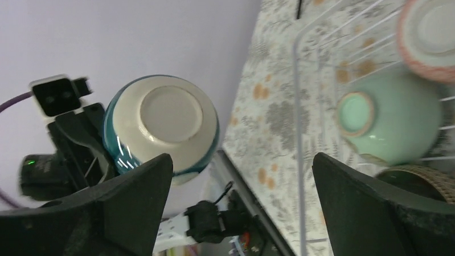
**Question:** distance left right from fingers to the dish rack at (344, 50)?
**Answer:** 16.9 centimeters right

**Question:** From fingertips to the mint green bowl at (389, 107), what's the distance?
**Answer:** 18.9 centimeters

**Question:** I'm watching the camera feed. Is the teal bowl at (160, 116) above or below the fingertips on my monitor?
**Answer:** above

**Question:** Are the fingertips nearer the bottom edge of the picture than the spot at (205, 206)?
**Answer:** no

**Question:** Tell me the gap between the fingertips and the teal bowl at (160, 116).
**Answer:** 9.7 centimeters

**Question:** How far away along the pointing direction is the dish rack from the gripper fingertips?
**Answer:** 28.0 centimeters

